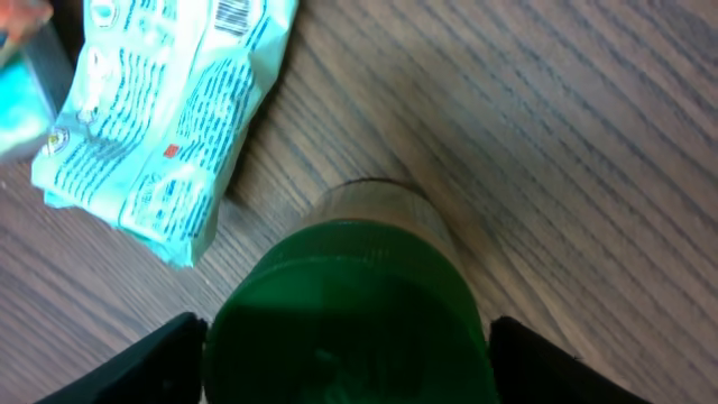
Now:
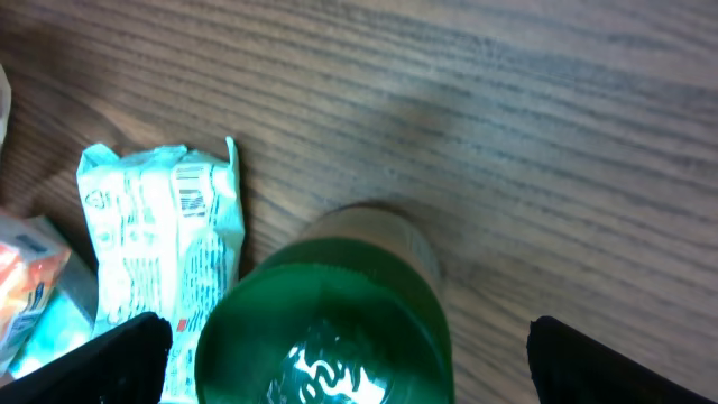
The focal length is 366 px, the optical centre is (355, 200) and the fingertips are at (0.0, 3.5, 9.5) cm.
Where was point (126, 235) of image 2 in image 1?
[134, 20]
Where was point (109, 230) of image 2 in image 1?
[113, 6]
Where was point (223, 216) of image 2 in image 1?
[265, 44]
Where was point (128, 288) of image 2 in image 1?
[115, 88]
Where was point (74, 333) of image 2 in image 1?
[28, 114]
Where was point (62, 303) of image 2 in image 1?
[22, 74]
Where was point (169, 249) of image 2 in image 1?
[184, 59]
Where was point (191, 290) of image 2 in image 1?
[196, 115]
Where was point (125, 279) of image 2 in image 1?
[114, 75]
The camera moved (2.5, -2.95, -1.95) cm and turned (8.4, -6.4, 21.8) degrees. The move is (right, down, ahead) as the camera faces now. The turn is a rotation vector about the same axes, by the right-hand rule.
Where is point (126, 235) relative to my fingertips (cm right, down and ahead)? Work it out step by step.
Match in image 1: (134, 20)
Lens distortion: small
Without the rotation = (134, 20) rotated by (-8.4, 6.4, -21.8) degrees = (158, 166)
Disparity in y = 166 - 235 = -69 px
Pixels from centre = 166 - 200 = -34 px
Depth = (focal length * move down - pixels from centre * move ahead) / disparity = (366 * (-2.95) - (-34) * (-1.95)) / (-69) = (-1079.7 - 66.3) / (-69) = -1146 / (-69) = 16.6 cm
Right of the camera ≈ -10.5 cm
Down from the camera ≈ 1.6 cm
From the fingertips = (right, down, depth) - fingertips = (-10.5, 1.6, 16.6) - (0.0, 3.5, 9.5) = (-10.5, -1.9, 7.1) cm
Between the fingers? no
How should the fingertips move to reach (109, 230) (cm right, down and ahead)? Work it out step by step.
Match in image 1: (113, 6)
Lens distortion: small
Without the rotation = (113, 6) rotated by (-8.4, 6.4, -21.8) degrees = (138, 162)
Disparity in y = 162 - 230 = -68 px
Pixels from centre = 162 - 200 = -38 px
Depth = (focal length * move down - pixels from centre * move ahead) / disparity = (366 * (-2.95) - (-38) * (-1.95)) / (-68) = (-1079.7 - 74.1) / (-68) = -1153.8 / (-68) = 17.0 cm
Right of the camera = (x - centre x) * depth / focal length = (109 - 355) * 17.0 / 366 = -11.4 cm
Down from the camera = (y - centre y) * depth / focal length = (230 - 200) * 17.0 / 366 = 1.4 cm
From the fingertips = (right, down, depth) - fingertips = (-11.4, 1.4, 17.0) - (0.0, 3.5, 9.5) = (-11.4, -2.1, 7.5) cm
Between the fingers? no
